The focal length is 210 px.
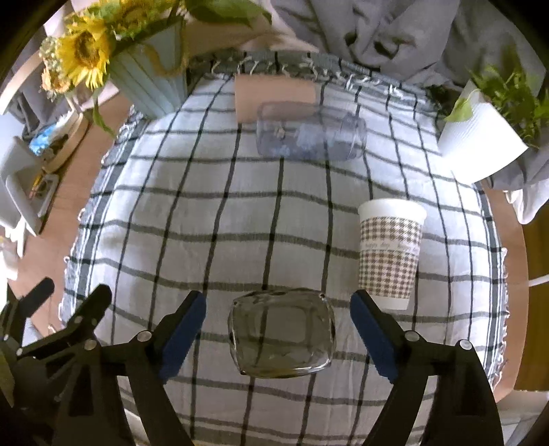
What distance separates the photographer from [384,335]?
0.229 feet

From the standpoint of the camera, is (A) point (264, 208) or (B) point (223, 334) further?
(A) point (264, 208)

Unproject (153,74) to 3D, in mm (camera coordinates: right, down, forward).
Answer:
(-174, -229, 194)

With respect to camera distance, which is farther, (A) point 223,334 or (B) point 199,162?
(B) point 199,162

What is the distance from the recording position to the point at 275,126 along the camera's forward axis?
0.639 feet

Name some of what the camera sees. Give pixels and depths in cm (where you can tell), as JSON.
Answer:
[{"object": "clear tumbler", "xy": [309, 137]}, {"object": "pink cup", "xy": [275, 96], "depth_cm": 21.6}, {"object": "checked cloth", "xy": [240, 213], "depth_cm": 22.6}, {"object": "clear square glass cup", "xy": [281, 333]}, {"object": "upside-down houndstooth paper cup", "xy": [389, 254], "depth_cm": 15.7}, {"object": "white plant pot", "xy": [480, 148]}]

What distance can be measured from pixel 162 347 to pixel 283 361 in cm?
6.9

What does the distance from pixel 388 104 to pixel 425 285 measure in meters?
0.32

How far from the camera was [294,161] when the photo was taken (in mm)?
248

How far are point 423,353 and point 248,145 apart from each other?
0.27m

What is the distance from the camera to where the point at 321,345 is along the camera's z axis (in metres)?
0.11

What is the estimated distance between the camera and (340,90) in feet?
0.97

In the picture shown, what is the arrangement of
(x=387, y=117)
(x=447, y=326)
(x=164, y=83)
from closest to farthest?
(x=447, y=326), (x=164, y=83), (x=387, y=117)

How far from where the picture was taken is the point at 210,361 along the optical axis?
178 mm

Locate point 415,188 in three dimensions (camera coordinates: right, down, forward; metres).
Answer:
(0.190, -0.066, 0.242)

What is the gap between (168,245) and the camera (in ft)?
0.70

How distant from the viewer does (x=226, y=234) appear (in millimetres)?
218

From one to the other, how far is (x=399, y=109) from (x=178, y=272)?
1.441 feet
